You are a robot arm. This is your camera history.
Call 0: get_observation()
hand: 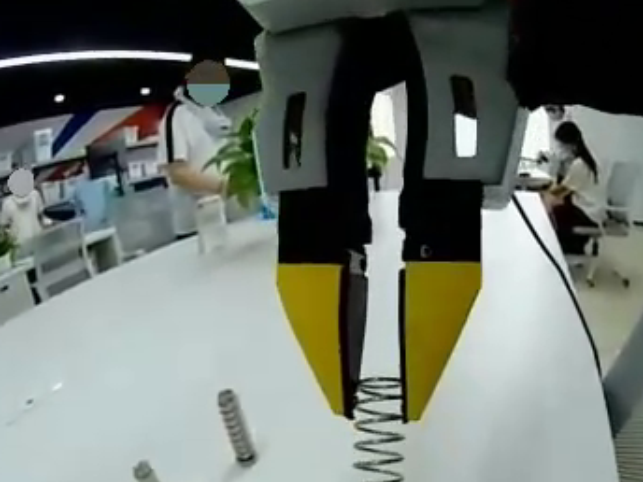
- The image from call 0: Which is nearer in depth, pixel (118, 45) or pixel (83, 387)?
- Pixel (83, 387)
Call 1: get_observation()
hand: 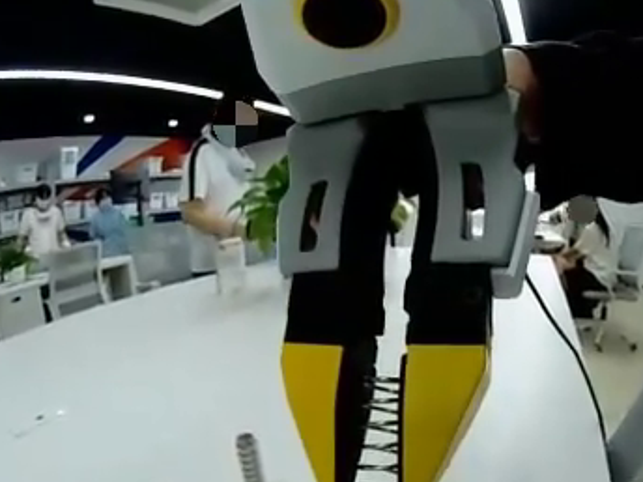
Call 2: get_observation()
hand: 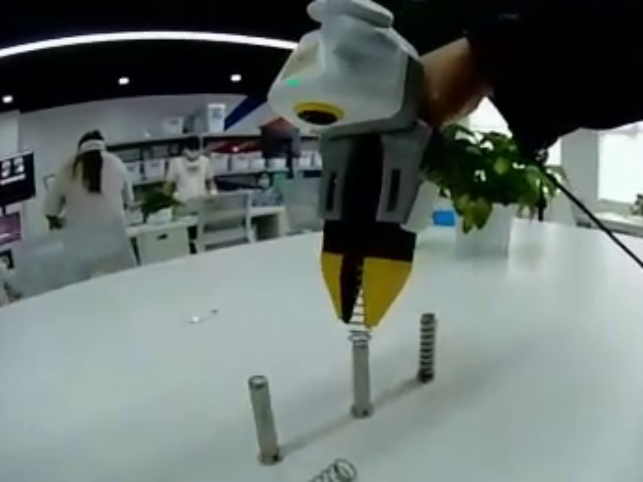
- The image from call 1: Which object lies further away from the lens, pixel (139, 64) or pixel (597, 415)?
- Pixel (139, 64)
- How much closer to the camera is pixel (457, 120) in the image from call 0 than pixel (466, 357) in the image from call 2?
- 24.8 cm
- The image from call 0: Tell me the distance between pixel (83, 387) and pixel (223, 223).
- 65.8 cm
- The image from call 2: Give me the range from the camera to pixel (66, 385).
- 34.4 cm
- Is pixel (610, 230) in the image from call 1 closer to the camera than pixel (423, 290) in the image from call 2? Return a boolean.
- False
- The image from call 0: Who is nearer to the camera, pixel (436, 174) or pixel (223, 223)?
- Pixel (436, 174)
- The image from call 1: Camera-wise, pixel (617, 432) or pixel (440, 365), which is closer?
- Pixel (440, 365)
